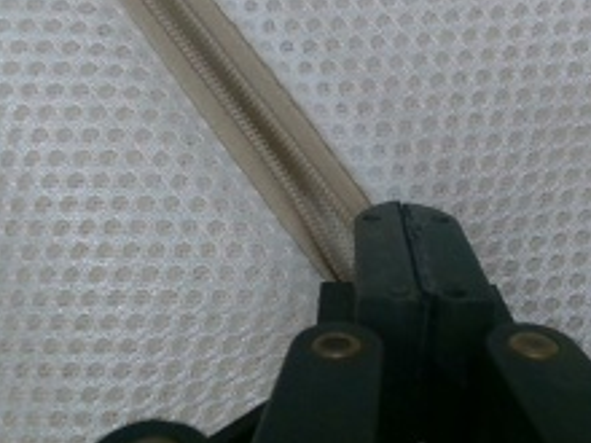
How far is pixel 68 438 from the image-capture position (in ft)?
0.329

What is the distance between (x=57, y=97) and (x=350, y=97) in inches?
2.04

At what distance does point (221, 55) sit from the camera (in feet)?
0.347

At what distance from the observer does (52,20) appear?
11.0 centimetres

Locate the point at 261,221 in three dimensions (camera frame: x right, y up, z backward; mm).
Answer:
(-5, 0, -101)

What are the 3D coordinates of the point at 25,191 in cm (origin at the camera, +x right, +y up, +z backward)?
(-4.6, 0.5, -10.6)

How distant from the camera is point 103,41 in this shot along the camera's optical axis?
0.360 feet

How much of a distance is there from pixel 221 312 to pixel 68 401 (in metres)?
0.029

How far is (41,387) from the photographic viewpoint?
0.335 ft

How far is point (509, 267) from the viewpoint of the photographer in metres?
0.095

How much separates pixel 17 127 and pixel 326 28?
5.7cm

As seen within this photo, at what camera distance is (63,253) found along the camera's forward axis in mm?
104

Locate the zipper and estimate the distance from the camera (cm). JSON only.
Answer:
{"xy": [226, 114], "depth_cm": 10.5}

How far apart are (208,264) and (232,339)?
0.013 m

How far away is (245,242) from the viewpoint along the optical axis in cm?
10.1
